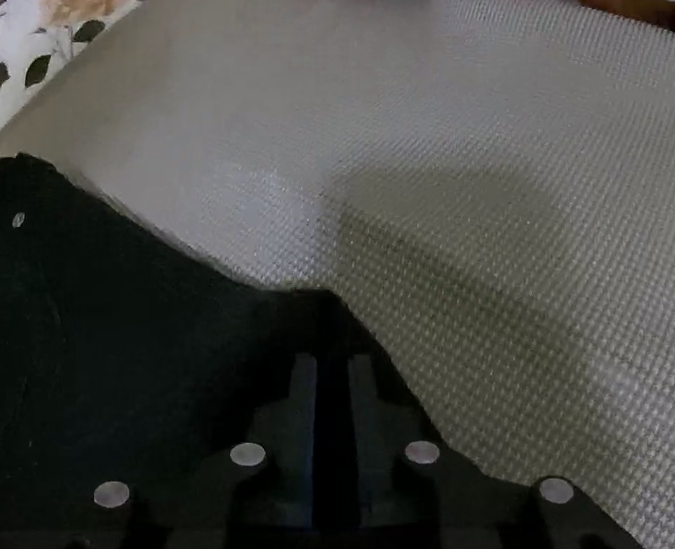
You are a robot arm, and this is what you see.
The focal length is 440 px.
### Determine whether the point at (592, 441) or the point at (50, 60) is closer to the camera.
The point at (592, 441)

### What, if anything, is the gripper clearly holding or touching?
The gripper's fingers are over some black material, but it's too dark to tell whether they are touching or holding it.

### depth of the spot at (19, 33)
About 48.1 centimeters

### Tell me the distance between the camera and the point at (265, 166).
About 21.1 centimeters

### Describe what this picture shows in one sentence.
A dark gripper with pale round dots is seen over a black piece of material lying on a grey textured surface, with a bit of floral pattern in the top left corner.

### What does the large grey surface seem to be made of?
It looks like a woven or textured synthetic material.

